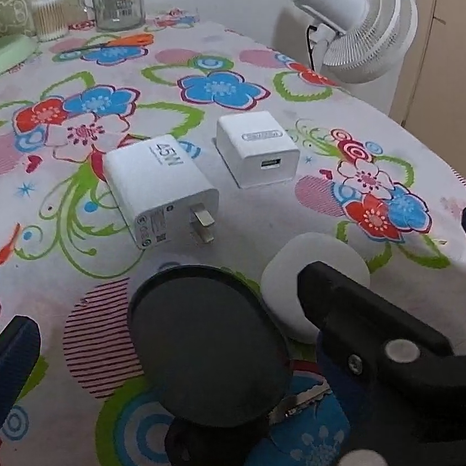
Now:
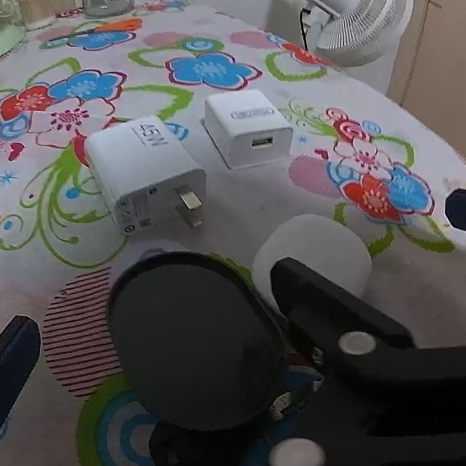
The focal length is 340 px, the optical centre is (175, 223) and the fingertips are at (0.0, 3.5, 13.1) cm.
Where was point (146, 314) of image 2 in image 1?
[164, 322]
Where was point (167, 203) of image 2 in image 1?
[182, 219]
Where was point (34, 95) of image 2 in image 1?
[49, 108]
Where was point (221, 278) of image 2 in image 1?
[232, 290]
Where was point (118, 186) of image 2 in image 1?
[138, 203]
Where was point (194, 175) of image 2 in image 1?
[208, 194]
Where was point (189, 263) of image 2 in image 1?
[203, 276]
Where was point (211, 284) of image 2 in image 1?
[223, 295]
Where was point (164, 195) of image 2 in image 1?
[180, 212]
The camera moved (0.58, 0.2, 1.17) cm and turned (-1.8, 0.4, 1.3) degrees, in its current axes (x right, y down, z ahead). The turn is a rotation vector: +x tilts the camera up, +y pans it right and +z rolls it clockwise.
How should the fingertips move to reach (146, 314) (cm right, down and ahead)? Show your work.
In image 1: (164, 322)
Lens distortion: small
Corrected for the turn = (164, 322) rotated by (1.8, -0.4, -1.3) degrees = (164, 311)
Disparity in x = 164 − 146 = 18 px
Pixels from centre = 164 − 175 = -11 px
Depth = (focal length × move right − pixels from centre × move ahead) ÷ disparity = (340 × 0.58 − (-11) × 1.17) ÷ 18 = (197.2 − (-12.87)) ÷ 18 = 210.07 ÷ 18 = 11.7 cm
Right of the camera = (x − centre x) × depth ÷ focal length = (146 − 175) × 11.7 ÷ 340 = -1.0 cm
Down from the camera = (y − centre y) × depth ÷ focal length = (314 − 223) × 11.7 ÷ 340 = 3.1 cm
From the fingertips = (right, down, depth) − fingertips = (-1.0, 3.1, 11.7) − (0.0, 3.5, 13.1) = (-1.0, -0.4, -1.4) cm
Between the fingers? yes
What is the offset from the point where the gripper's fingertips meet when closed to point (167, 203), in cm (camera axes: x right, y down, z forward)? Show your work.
In image 1: (182, 219)
Lens distortion: small
Corrected for the turn = (182, 219) rotated by (1.8, -0.4, -1.3) degrees = (179, 208)
Disparity in x = 179 − 167 = 12 px
Pixels from centre = 179 − 175 = 4 px
Depth = (focal length × move right − pixels from centre × move ahead) ÷ disparity = (340 × 0.58 − 4 × 1.17) ÷ 12 = (197.2 − 4.68) ÷ 12 = 192.52 ÷ 12 = 16.0 cm
Right of the camera = (x − centre x) × depth ÷ focal length = (167 − 175) × 16.0 ÷ 340 = -0.4 cm
Down from the camera = (y − centre y) × depth ÷ focal length = (203 − 223) × 16.0 ÷ 340 = -0.9 cm
From the fingertips = (right, down, depth) − fingertips = (-0.4, -0.9, 16.0) − (0.0, 3.5, 13.1) = (-0.4, -4.4, 2.9) cm
Between the fingers? no
